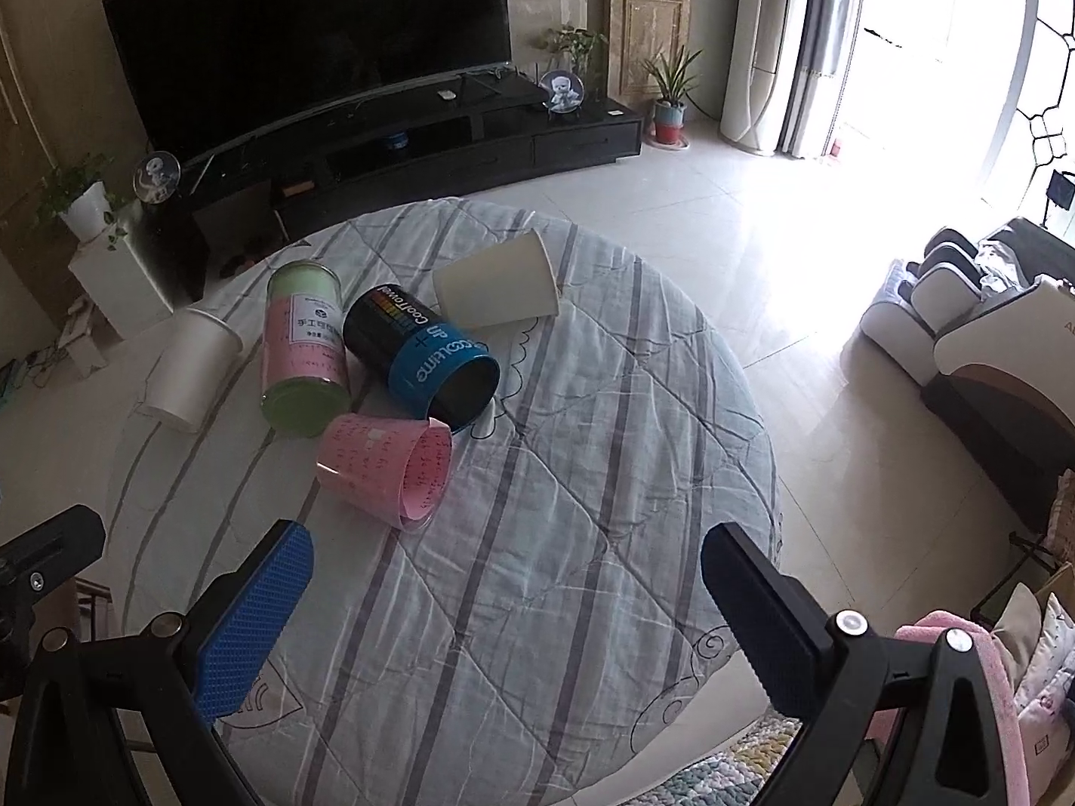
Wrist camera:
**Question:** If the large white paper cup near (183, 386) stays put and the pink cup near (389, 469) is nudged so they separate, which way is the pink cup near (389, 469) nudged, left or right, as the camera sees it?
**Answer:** right

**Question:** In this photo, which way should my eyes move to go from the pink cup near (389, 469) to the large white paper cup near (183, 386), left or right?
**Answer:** left

